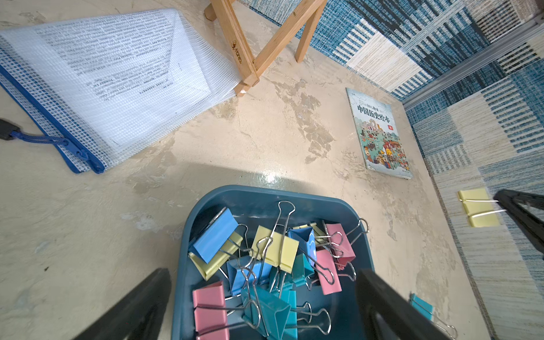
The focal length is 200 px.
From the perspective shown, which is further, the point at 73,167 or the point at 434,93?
the point at 434,93

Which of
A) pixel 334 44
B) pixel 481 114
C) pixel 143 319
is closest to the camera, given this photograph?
pixel 143 319

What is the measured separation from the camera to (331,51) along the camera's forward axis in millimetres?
582

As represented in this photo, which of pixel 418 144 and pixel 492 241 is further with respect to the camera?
pixel 418 144

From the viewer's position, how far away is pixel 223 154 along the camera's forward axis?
0.274 meters

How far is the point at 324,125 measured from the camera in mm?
435

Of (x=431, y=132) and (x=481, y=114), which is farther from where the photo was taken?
(x=431, y=132)

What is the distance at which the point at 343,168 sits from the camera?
416 mm

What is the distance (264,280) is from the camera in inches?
9.04

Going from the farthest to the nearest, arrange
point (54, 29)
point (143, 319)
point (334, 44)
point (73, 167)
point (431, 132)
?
point (431, 132) → point (334, 44) → point (54, 29) → point (73, 167) → point (143, 319)

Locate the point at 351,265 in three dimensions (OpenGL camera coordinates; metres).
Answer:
(0.113, -0.127, -0.284)

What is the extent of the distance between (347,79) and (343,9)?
16.3cm

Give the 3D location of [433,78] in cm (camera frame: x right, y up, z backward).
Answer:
(57.8, 30.6, -71.4)

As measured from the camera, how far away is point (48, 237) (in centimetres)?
15.8

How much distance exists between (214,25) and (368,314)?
0.437 m

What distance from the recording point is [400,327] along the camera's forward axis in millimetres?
71

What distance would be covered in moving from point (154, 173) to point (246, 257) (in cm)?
13.7

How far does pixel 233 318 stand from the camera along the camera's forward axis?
210 millimetres

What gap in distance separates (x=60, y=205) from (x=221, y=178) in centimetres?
15.3

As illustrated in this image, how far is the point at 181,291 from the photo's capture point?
0.460ft

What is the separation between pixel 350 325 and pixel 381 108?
0.587 meters

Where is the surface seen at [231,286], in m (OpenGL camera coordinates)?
(-0.044, -0.117, -0.211)

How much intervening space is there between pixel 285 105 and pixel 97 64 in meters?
0.283
